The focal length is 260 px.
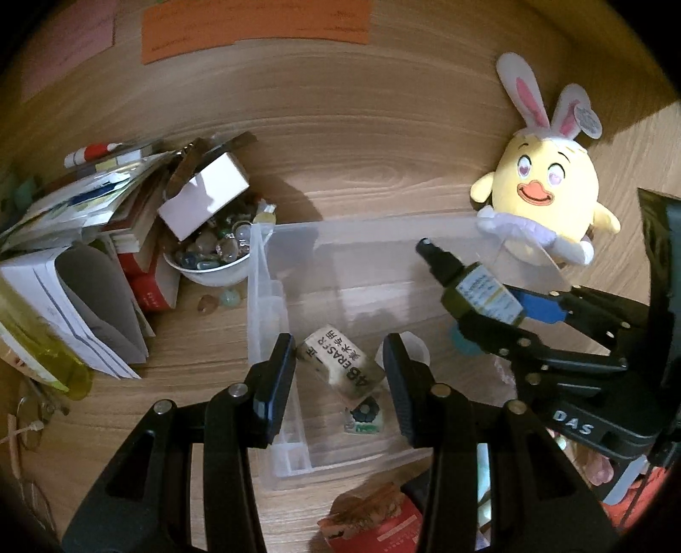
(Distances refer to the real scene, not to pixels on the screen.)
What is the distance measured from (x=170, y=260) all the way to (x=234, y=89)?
0.523ft

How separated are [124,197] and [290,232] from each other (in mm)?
118

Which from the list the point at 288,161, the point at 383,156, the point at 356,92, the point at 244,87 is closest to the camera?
the point at 244,87

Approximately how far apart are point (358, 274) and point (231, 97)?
0.664 feet

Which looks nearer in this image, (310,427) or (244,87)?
(310,427)

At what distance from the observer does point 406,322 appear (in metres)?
0.22

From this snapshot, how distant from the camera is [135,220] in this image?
141 mm

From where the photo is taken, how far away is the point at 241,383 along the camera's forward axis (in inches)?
3.08

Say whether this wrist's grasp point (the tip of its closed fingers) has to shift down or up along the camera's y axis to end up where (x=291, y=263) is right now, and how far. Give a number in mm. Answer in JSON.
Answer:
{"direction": "up", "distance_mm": 43}

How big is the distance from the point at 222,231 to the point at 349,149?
0.16 meters

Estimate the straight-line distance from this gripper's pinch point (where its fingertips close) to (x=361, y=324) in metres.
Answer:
0.09

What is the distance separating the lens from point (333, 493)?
0.12 metres

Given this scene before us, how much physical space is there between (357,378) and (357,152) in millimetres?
230

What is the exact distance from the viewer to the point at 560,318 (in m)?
0.13

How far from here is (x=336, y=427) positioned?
158 mm

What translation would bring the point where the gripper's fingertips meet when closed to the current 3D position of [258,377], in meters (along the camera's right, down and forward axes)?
(-0.029, 0.002, -0.044)

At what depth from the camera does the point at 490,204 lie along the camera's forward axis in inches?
12.71

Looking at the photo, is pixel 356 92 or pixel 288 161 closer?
pixel 356 92

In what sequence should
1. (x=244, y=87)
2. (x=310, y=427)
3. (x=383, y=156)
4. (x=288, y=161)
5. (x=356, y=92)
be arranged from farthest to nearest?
1. (x=383, y=156)
2. (x=288, y=161)
3. (x=356, y=92)
4. (x=244, y=87)
5. (x=310, y=427)

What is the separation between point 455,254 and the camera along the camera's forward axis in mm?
243

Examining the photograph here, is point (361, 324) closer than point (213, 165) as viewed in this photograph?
No

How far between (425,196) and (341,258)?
0.19 metres

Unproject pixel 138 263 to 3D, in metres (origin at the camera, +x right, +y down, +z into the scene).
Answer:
(-0.151, -0.008, 0.153)

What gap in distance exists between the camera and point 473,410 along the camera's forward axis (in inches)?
2.59

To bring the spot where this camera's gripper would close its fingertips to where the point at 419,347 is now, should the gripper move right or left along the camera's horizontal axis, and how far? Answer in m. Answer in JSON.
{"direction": "right", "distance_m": 0.056}

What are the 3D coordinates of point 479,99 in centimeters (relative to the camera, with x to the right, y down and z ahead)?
(17.1, -21.5, 23.4)

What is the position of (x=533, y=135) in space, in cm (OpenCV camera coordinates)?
(23.4, -16.9, 21.7)
